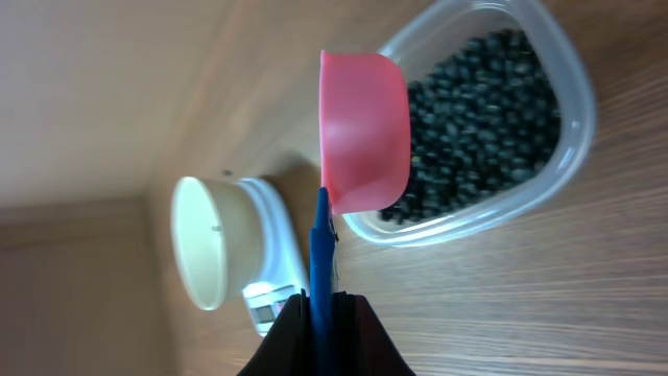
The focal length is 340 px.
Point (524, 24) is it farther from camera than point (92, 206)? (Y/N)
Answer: N
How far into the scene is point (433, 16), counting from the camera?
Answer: It's roughly 183 mm from the lens.
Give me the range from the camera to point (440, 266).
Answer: Looks like 277 mm.
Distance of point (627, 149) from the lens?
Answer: 181 mm.
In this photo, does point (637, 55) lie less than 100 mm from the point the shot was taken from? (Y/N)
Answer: N
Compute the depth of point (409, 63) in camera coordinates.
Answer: 214 mm.
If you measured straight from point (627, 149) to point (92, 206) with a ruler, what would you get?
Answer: Close to 1236 mm.
